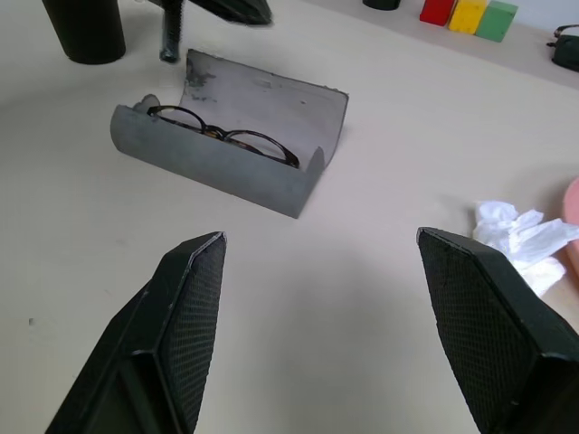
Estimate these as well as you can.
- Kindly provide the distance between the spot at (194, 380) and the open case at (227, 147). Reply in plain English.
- The straight-line distance between the spot at (194, 380) and the open case at (227, 147) is 0.194 m.
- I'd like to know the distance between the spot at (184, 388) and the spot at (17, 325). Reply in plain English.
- A straight line from the spot at (184, 388) to the spot at (17, 325) would be 0.171 m long.
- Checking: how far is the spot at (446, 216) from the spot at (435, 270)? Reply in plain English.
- The spot at (446, 216) and the spot at (435, 270) are 0.188 m apart.
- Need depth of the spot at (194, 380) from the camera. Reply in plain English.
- The spot at (194, 380) has a depth from the camera of 0.071 m.
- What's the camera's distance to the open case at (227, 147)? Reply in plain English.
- The distance from the camera to the open case at (227, 147) is 0.247 m.
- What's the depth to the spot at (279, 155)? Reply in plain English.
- Along the camera's viewing axis, the spot at (279, 155) is 0.290 m out.
